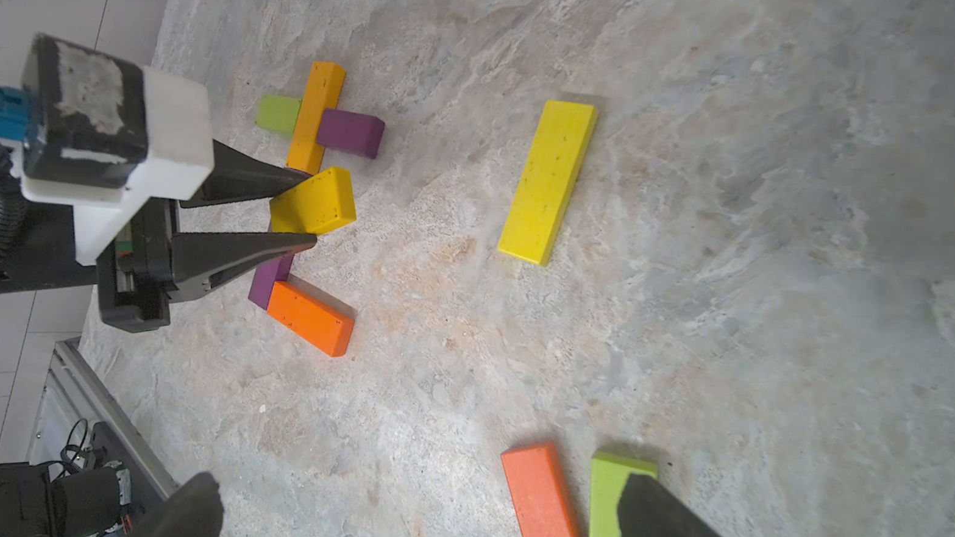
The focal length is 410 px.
Give the lateral move that would center the gripper on the short orange block at pixel column 317, row 323.
Options: 3.4 inches to the left | 3.4 inches to the right
3.4 inches to the left
Robot hand: nearer to the lime green block at pixel column 614, row 468 or to the yellow block at pixel column 568, row 120?
Options: the lime green block | the yellow block
the lime green block
Tell me whether the jaws would still fall short of the short orange block at pixel column 317, row 323 once pushed 3.6 inches along their axis.
Options: No | Yes
Yes
